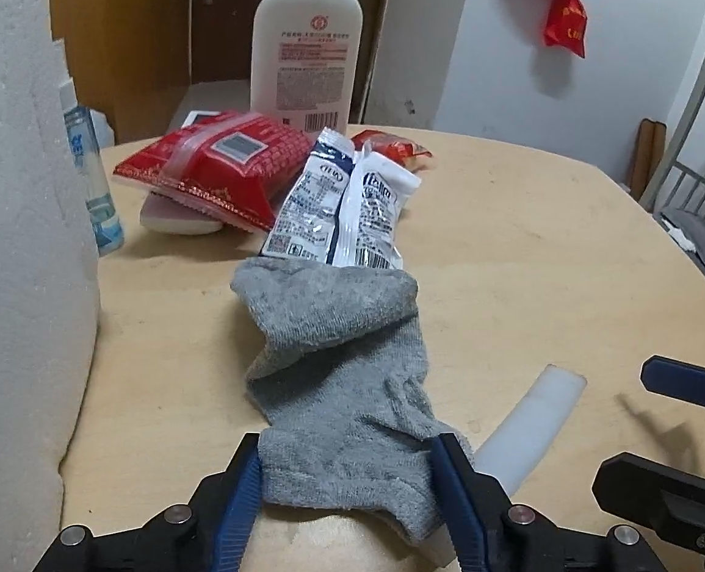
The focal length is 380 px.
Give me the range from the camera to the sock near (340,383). approximately 0.140 m
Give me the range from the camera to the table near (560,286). approximately 0.220 m
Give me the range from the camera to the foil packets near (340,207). approximately 0.198 m
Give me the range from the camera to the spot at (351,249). approximately 0.184 m
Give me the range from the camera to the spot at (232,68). approximately 3.185 m
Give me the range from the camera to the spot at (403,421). approximately 0.126 m
